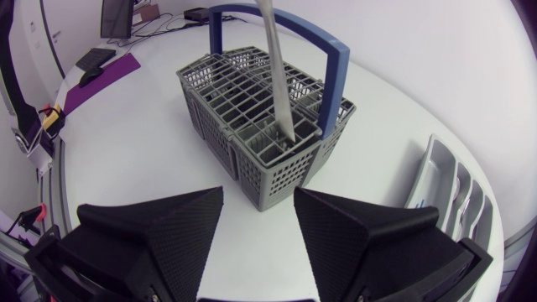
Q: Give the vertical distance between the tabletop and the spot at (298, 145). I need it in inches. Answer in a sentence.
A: Its height is 4.6 inches.
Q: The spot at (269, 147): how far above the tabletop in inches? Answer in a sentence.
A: Its height is 4.4 inches.
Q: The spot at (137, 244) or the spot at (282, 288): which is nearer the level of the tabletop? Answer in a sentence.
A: It's the spot at (282, 288).
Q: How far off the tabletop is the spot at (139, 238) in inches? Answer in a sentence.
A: Its height is 7.9 inches.
